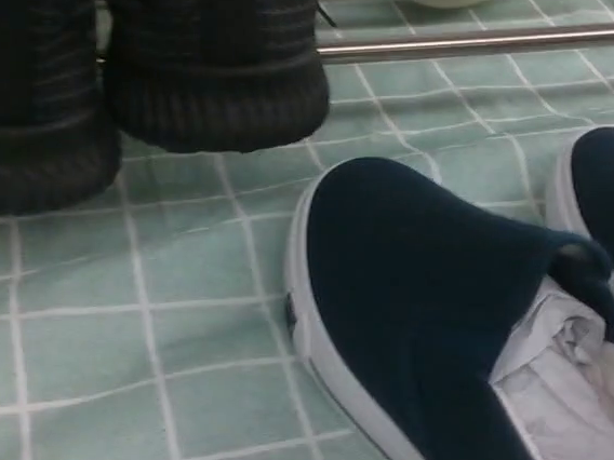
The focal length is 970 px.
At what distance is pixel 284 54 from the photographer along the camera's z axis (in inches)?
15.23

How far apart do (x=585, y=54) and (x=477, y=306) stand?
398 mm

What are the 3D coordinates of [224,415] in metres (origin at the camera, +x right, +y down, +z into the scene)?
(-0.032, 0.072, 0.377)

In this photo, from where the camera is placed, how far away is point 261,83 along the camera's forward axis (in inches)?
15.14

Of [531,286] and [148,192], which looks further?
[148,192]

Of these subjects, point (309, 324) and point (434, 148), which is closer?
point (309, 324)

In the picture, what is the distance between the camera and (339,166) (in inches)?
17.48

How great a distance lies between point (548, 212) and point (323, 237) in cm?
13.3

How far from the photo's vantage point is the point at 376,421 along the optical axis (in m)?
0.362

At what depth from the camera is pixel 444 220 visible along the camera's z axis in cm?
37.5

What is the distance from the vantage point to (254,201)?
497 mm

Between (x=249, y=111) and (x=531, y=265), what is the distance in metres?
0.125

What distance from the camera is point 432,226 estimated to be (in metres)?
0.376

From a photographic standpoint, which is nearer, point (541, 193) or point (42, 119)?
point (42, 119)

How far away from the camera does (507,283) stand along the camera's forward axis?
0.341 meters

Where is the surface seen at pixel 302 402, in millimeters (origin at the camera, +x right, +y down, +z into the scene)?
(-2, 69, 385)

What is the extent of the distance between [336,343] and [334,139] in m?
0.206

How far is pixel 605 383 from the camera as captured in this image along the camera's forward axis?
367 mm

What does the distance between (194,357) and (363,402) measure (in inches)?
3.04

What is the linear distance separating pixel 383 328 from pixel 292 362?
0.052 meters

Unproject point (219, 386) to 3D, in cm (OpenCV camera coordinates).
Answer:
(-3.5, 6.2, 39.0)
